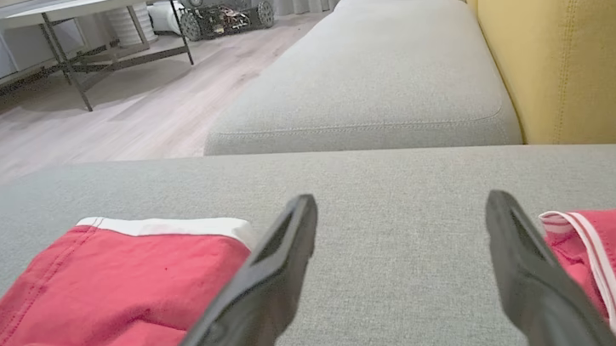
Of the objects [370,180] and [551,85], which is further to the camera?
[551,85]

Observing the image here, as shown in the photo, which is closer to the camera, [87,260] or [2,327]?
[2,327]

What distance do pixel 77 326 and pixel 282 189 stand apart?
0.726 feet

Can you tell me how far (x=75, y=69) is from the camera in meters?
2.822

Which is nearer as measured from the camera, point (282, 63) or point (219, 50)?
point (282, 63)

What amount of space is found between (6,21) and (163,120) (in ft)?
2.997

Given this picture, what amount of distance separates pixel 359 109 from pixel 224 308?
653mm

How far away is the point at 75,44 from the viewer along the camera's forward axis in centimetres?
297.5

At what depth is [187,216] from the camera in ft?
1.476

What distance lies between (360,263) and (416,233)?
5.6 centimetres

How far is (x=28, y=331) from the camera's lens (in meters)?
0.297

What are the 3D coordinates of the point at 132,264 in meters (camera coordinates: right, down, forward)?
(-0.123, 0.066, 0.330)

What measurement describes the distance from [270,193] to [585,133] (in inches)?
17.69

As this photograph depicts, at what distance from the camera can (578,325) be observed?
6.3 centimetres

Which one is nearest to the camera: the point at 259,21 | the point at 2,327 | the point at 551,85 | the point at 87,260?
the point at 2,327

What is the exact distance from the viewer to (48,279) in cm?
32.5

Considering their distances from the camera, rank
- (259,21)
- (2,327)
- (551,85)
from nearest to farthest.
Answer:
(2,327) → (551,85) → (259,21)

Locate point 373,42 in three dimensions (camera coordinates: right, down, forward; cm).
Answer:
(15.3, -30.9, 98.1)

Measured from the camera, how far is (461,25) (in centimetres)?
111.2

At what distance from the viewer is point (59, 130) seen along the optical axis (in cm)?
205.6

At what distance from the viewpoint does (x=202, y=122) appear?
5.978 feet

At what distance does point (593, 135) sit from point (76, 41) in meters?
3.178

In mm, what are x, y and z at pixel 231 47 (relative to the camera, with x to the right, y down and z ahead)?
(-508, -856, 3002)
